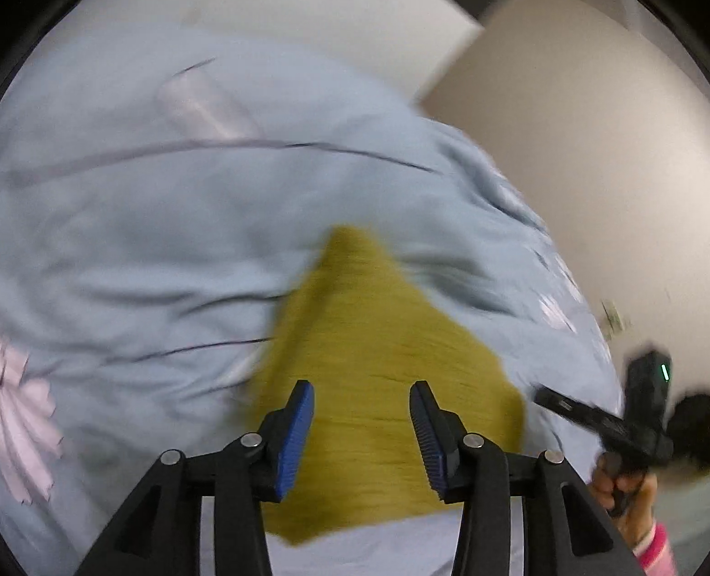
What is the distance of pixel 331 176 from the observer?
0.694 feet

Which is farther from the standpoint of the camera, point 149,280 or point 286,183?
point 286,183

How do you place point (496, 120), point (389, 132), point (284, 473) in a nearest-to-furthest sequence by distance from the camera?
point (284, 473)
point (389, 132)
point (496, 120)

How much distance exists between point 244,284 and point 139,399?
4.68 inches

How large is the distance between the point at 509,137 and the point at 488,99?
390mm

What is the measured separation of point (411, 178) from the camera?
243mm

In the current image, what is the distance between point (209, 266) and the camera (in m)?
0.185

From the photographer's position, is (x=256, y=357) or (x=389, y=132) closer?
(x=256, y=357)

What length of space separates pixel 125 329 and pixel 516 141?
2.298 m

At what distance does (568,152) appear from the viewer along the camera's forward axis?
1.340 metres

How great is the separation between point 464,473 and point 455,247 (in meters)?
0.269

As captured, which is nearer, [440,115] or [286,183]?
[286,183]

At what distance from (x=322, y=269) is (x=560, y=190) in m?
2.027

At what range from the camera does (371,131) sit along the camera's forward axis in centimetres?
22.0

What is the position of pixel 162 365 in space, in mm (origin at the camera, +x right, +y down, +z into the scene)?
(-137, 52, 159)

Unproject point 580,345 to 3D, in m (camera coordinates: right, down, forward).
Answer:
(0.389, 0.089, 0.361)

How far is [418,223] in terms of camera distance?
266mm

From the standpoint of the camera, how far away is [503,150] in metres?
1.722

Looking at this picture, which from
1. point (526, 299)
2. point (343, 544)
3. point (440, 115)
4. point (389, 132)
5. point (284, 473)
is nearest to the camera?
point (284, 473)

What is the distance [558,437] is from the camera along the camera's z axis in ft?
0.853

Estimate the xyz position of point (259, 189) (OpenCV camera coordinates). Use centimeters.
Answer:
(-6.9, -7.3, 18.8)

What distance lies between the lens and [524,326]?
360 millimetres

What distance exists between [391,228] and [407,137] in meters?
0.100
